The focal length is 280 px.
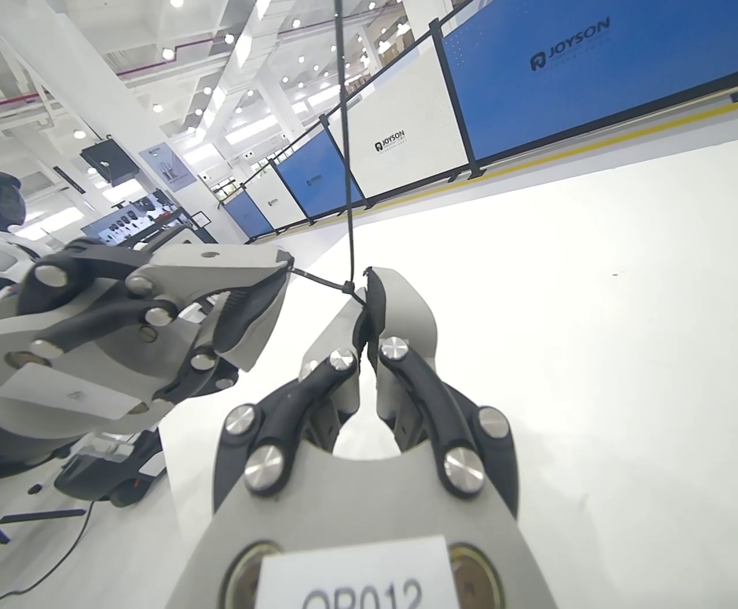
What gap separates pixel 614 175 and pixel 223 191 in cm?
565.0

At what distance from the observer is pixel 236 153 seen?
514.7cm

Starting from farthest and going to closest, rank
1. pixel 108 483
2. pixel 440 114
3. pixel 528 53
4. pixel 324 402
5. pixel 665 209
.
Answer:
pixel 440 114, pixel 528 53, pixel 108 483, pixel 665 209, pixel 324 402

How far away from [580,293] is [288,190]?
3932 mm

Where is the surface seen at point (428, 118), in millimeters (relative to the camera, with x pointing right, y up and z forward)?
(460, 1466, 2211)

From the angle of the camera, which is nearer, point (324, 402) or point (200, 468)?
point (324, 402)

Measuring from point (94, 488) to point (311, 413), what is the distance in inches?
69.54

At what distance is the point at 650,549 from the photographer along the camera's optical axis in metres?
0.111

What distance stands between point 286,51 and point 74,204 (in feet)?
14.402

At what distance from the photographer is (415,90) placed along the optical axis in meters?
2.125

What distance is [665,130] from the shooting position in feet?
4.559

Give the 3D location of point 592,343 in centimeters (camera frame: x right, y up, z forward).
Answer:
(15.9, -3.8, 19.0)

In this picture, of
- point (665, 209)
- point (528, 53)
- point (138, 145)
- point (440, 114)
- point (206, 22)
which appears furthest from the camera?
point (206, 22)

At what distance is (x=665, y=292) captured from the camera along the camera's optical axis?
0.633 ft

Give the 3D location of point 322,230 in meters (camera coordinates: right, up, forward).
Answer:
(-0.634, 0.742, 3.224)

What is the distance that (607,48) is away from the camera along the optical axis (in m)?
1.426

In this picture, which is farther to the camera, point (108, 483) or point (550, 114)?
point (550, 114)

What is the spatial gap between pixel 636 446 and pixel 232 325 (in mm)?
212

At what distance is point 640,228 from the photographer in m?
0.246

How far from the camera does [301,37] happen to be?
15.852 ft

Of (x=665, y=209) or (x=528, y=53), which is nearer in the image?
(x=665, y=209)

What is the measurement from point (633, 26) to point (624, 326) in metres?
2.134

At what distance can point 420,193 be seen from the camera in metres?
2.581
